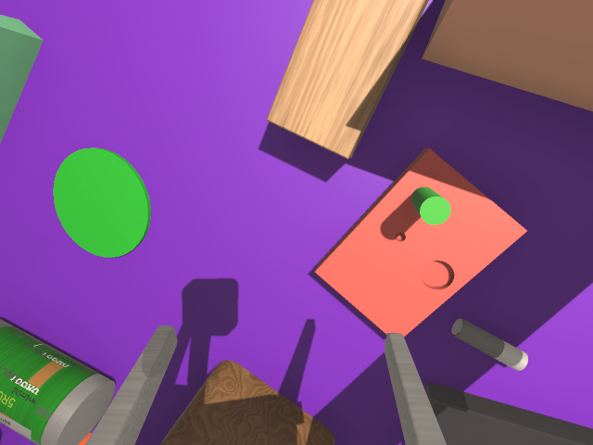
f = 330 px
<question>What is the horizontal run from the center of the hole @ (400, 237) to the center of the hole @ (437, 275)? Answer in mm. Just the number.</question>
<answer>36</answer>
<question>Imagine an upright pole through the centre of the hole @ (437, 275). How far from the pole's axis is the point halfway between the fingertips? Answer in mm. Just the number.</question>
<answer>81</answer>
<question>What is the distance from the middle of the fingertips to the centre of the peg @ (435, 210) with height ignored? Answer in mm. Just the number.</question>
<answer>81</answer>
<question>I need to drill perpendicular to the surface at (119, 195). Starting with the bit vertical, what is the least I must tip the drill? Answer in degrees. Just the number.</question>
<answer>0</answer>
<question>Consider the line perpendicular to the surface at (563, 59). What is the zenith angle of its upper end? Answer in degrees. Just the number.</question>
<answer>90</answer>
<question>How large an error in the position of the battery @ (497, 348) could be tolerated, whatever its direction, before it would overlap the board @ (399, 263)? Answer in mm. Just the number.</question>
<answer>24</answer>
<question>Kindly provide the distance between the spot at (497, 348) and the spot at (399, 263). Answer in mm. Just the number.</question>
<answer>92</answer>
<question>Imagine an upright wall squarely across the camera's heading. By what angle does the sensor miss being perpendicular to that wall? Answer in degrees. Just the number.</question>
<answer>18</answer>
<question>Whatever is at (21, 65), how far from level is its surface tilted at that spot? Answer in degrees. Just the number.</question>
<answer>90</answer>
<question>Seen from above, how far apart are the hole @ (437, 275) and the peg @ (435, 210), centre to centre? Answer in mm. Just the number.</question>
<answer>54</answer>
